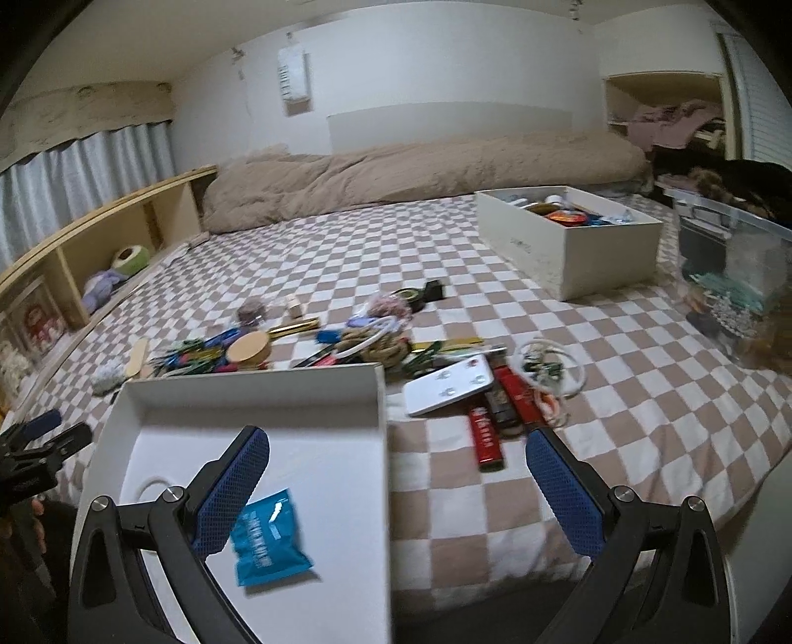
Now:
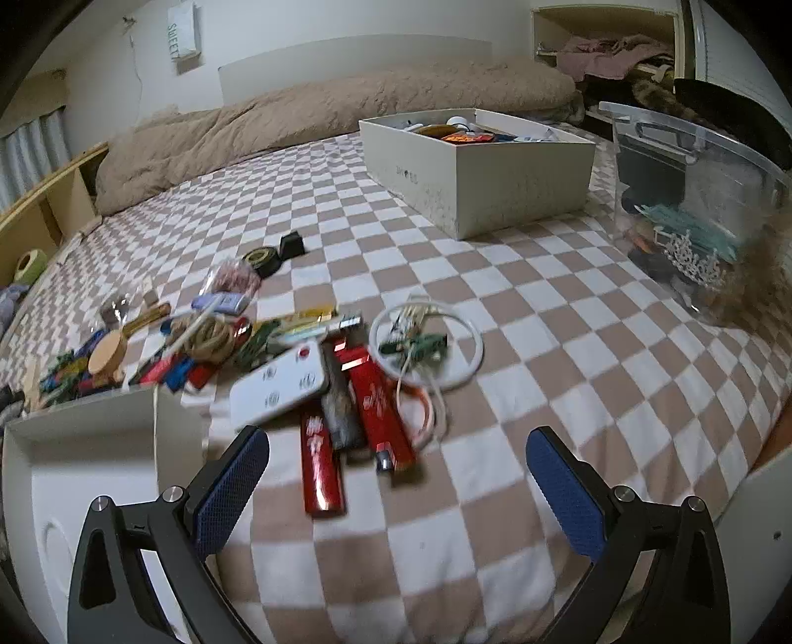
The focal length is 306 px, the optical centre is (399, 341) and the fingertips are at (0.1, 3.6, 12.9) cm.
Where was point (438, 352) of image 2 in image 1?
[556, 375]
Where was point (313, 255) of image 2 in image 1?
[451, 300]
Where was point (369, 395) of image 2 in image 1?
[519, 393]
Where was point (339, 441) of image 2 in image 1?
[500, 420]
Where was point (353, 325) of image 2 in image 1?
[500, 351]
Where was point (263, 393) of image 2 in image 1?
[437, 389]
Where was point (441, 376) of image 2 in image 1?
[560, 388]
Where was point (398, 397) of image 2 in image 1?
[537, 396]
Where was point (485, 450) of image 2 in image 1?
[592, 433]
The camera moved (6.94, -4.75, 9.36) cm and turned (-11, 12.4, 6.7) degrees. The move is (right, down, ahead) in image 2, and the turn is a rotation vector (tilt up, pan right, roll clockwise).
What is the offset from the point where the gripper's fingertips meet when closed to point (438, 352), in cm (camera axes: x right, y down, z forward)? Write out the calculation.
In image 1: (556, 375)
Lens distortion: significant, but it mostly cancels in the depth
With the camera's turn undone = (556, 375) rotated by (11, -12.4, -6.7) degrees = (479, 302)
Shift in y = 302 − 352 = -50 px
Pixels from centre = 302 − 341 = -39 px
Depth = (focal length × move down − pixels from centre × move ahead) ÷ shift = (306 × (-4.75) − (-39) × 9.36) ÷ (-50) = (-1453.5 − (-365.04)) ÷ (-50) = -1088.46 ÷ (-50) = 21.8 cm
Right of the camera = (x − centre x) × depth ÷ focal length = (438 − 399) × 21.8 ÷ 306 = 2.8 cm
Down from the camera = (y − centre y) × depth ÷ focal length = (352 − 341) × 21.8 ÷ 306 = 0.8 cm
Offset = (right, down, depth) − fingertips = (2.8, 0.8, 21.8) − (0.1, 3.6, 12.9) = (2.7, -2.8, 8.9) cm
Between the fingers? no
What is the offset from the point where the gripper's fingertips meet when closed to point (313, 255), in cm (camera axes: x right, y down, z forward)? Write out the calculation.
In image 1: (451, 300)
Lens distortion: too large to triangulate
Depth by eye ≈ 33.4 cm
Right of the camera ≈ -9.9 cm
Down from the camera ≈ -9.9 cm
Offset = (right, down, depth) − fingertips = (-9.9, -9.9, 33.4) − (0.1, 3.6, 12.9) = (-10.0, -13.5, 20.5) cm
Between the fingers? no
